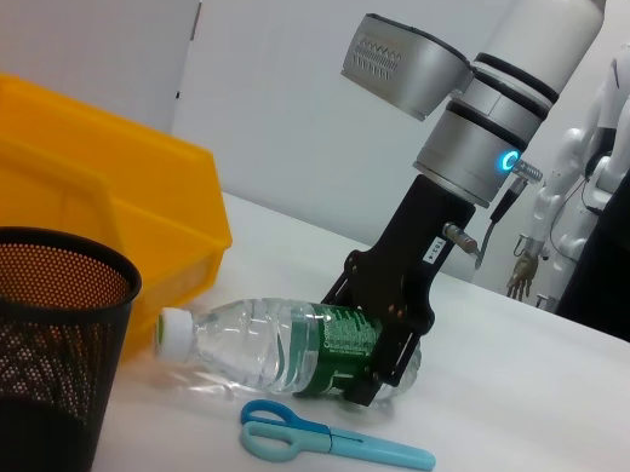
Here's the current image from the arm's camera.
3D dist point x=248, y=455 to point x=464, y=22 (centimetres) ... 56.3
spatial distance point x=265, y=384 to point x=451, y=136 (centimetres) ... 18.8
additional distance point x=462, y=415 beyond point x=451, y=136 (centimetres) ... 9.1
depth of point x=539, y=78 (centimetres) ... 43.8
further back: point x=464, y=22 or point x=55, y=366 ... point x=464, y=22
measured depth of point x=265, y=384 (centimetres) ... 44.3
